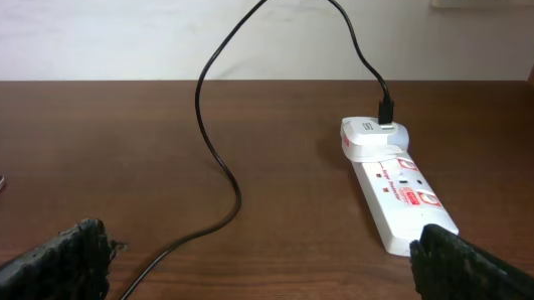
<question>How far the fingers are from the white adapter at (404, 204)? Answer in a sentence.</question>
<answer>The Euclidean distance from the gripper fingertips to the white adapter at (404, 204) is 0.246 m.</answer>
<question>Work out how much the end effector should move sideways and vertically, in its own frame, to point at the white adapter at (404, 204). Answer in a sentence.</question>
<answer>The in-plane displacement from the gripper axis to the white adapter at (404, 204) amounts to 0.128 m right and 0.126 m down.</answer>
